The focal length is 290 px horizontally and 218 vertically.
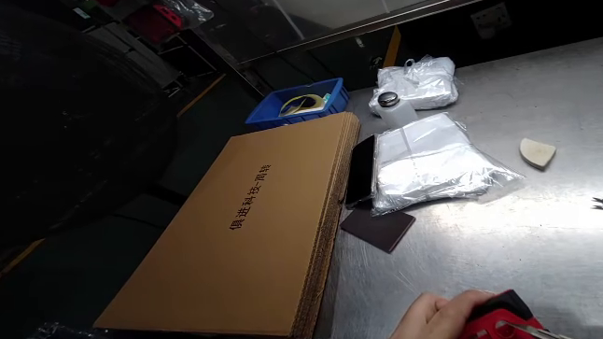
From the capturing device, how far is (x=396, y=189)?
0.439m

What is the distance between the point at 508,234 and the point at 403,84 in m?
0.431

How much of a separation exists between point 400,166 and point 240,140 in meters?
0.460

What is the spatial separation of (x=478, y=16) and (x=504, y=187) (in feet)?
2.084

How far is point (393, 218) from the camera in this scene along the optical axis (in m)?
0.438

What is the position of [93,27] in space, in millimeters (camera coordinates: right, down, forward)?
(-1911, -1790, 3111)

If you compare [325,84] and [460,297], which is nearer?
[460,297]

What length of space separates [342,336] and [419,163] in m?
0.307

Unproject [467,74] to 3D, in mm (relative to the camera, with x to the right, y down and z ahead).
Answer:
(368, -283, 570)

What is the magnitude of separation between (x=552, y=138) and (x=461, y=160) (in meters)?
0.152

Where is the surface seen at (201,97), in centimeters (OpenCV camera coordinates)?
(-112.2, -111.7, 366.4)

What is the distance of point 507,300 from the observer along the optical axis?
0.211 meters

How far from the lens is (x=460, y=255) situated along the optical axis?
352 mm

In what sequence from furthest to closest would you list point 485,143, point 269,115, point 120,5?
point 269,115, point 120,5, point 485,143

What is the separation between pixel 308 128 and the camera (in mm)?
661

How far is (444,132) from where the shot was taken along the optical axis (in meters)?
0.458

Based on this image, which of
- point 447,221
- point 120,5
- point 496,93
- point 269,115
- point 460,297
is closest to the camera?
point 460,297

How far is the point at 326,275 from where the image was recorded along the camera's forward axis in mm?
440

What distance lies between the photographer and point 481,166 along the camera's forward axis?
0.388 metres

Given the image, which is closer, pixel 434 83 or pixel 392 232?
pixel 392 232

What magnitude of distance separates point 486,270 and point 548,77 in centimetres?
48.4

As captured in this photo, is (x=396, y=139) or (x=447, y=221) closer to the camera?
(x=447, y=221)

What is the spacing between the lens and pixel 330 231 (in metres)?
0.470
